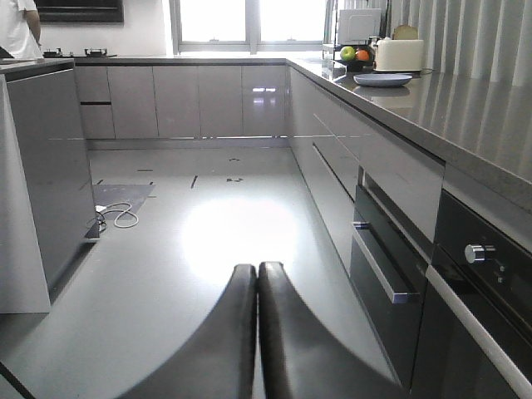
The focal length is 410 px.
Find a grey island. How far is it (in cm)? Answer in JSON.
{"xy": [51, 167], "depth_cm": 166.5}
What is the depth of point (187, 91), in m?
3.788
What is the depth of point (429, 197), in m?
0.883
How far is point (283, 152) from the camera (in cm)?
376.1
